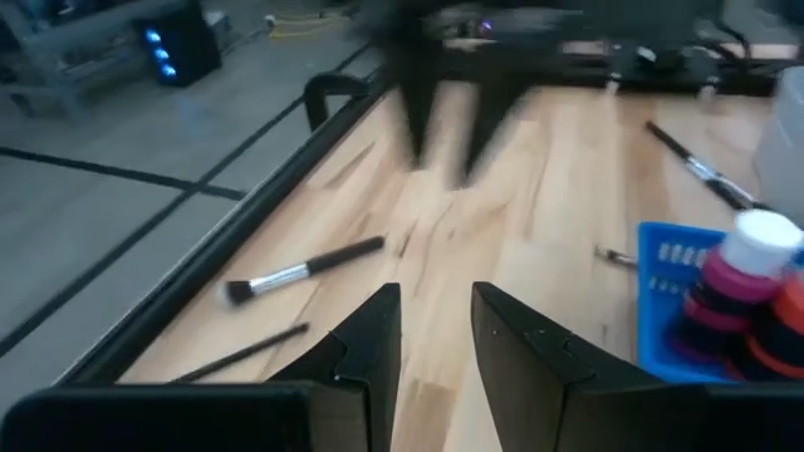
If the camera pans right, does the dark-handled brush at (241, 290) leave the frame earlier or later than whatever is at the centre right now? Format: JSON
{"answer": "earlier"}
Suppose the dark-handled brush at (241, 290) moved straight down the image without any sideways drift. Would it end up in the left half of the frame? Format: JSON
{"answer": "yes"}
